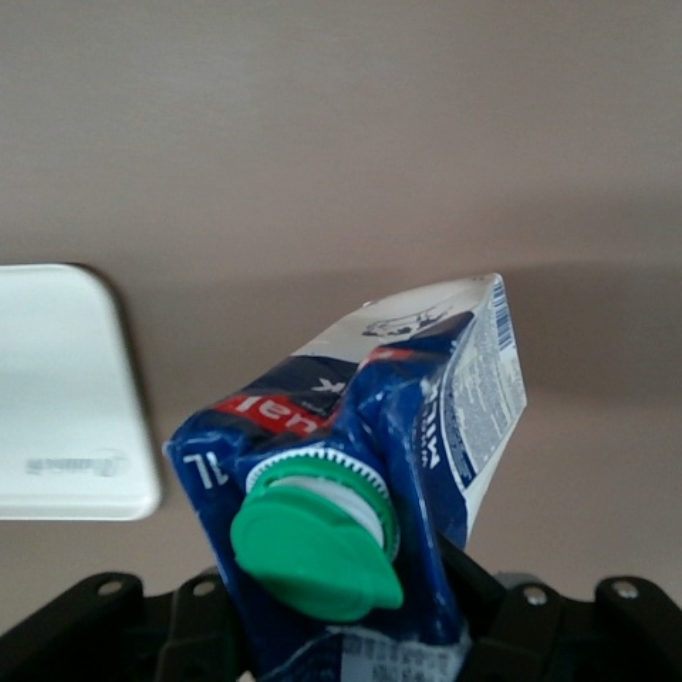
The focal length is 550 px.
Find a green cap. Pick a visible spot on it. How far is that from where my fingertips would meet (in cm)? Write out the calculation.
Where the fingertips would meet: at (376, 543), depth: about 16.4 cm
Green cap: at (300, 543), depth: about 9.7 cm
Ahead = object depth - fingertip depth = 9.7 - 16.4 = -6.7 cm
Right of the fingertips: about -0.9 cm
Down from the fingertips: about -2.4 cm
Distance = sqrt(ahead^2 + right^2 + down^2) = sqrt((-6.7)^2 + (-0.9)^2 + (-2.4)^2) = 7.2 cm
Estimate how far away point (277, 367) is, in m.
0.153
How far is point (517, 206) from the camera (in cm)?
35.8
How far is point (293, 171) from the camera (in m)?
0.360
